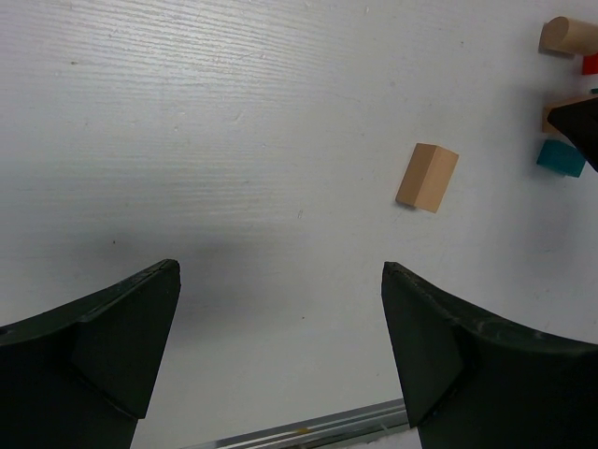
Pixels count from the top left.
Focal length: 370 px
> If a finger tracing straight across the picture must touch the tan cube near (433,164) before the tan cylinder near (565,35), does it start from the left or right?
left
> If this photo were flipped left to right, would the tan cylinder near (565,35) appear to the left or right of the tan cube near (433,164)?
left
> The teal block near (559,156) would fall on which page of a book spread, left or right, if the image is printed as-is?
right
